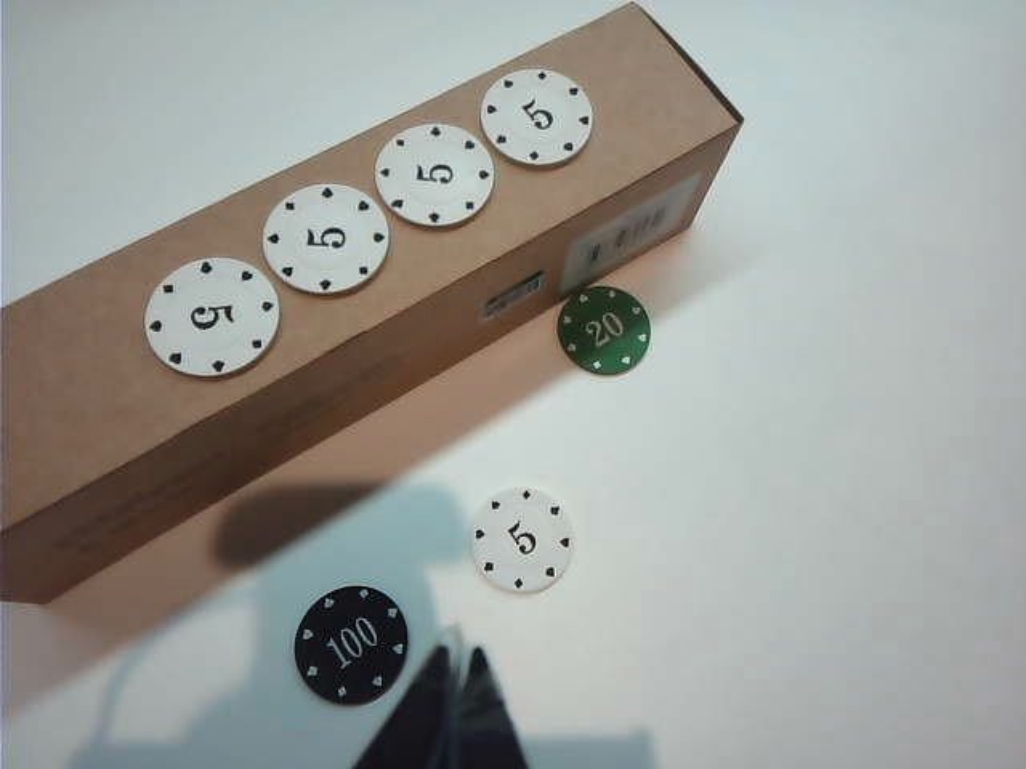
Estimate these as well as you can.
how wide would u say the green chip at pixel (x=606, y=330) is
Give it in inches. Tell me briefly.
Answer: Approximately 1.5 inches.
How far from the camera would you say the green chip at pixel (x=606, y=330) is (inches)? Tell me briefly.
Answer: About 11.8 inches.
